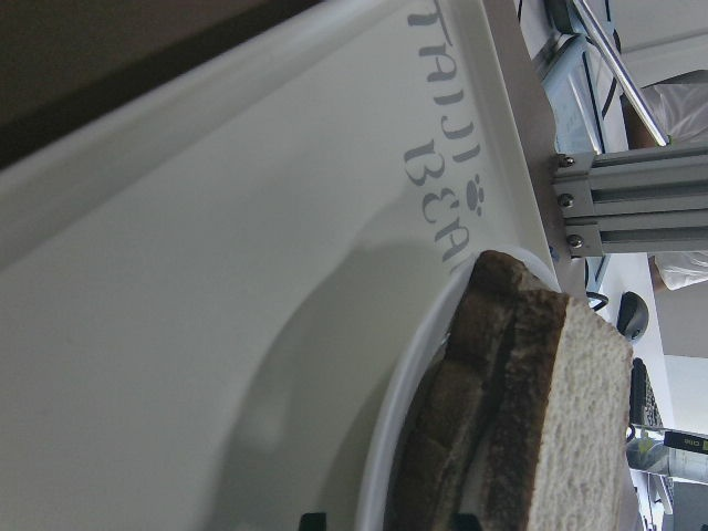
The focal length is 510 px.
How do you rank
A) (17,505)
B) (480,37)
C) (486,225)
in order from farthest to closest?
(486,225) > (480,37) > (17,505)

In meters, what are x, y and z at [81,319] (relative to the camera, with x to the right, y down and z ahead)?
(-0.059, 0.011, 0.112)

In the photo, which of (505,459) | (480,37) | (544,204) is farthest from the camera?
(544,204)

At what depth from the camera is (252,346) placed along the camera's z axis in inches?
5.82

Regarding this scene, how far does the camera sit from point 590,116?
703 millimetres

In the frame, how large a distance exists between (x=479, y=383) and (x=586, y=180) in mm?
207

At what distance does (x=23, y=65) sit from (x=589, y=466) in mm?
215

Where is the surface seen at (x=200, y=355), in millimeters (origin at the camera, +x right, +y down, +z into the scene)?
(-40, 23, 135)

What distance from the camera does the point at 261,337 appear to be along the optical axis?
0.494 feet

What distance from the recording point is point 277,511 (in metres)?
0.154

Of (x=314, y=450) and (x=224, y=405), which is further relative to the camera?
(x=314, y=450)

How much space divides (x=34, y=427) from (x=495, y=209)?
0.230m

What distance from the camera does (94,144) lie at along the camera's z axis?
112 millimetres

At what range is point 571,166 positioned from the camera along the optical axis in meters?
0.335

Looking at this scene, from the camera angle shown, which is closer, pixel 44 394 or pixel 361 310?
pixel 44 394

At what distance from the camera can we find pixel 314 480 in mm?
167

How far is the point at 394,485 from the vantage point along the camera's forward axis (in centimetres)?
17.6

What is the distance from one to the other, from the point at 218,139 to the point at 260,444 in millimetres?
87

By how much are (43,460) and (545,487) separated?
14.1cm

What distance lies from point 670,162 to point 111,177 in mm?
303

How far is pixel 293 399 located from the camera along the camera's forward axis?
0.160 m

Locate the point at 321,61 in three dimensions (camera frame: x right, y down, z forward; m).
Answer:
(-0.011, -0.069, 0.171)

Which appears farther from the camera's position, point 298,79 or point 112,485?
point 298,79
